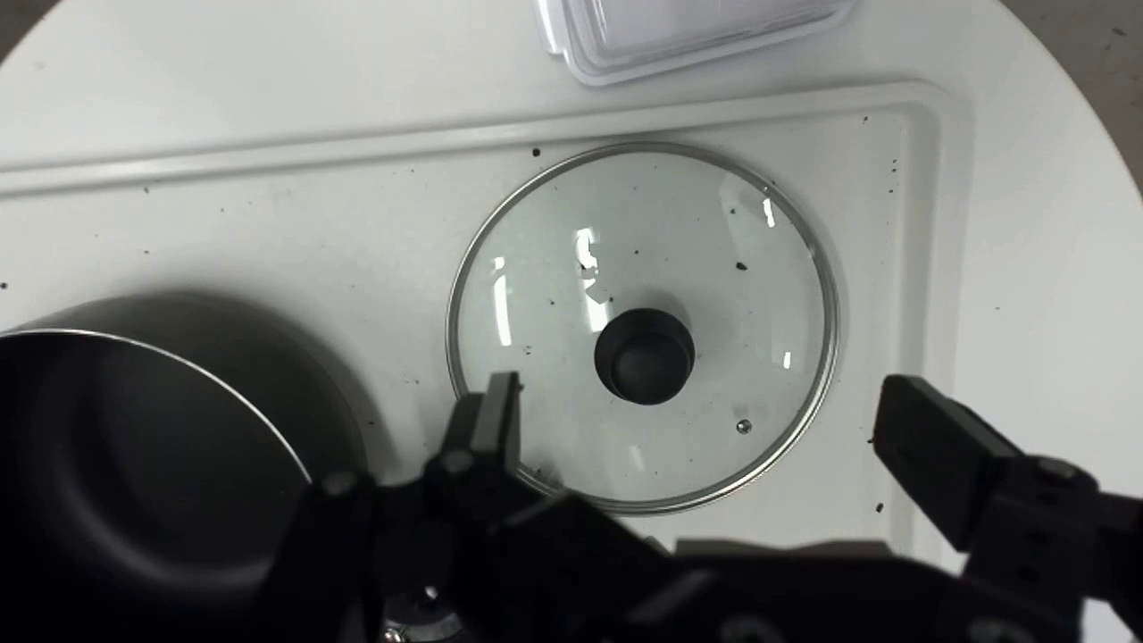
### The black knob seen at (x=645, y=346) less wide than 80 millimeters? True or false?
True.

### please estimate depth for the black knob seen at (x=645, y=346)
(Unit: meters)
About 0.370 meters.

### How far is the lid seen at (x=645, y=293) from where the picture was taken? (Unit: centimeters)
About 41.3 centimeters.

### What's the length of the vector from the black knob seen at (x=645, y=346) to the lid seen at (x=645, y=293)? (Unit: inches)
About 2.1 inches.

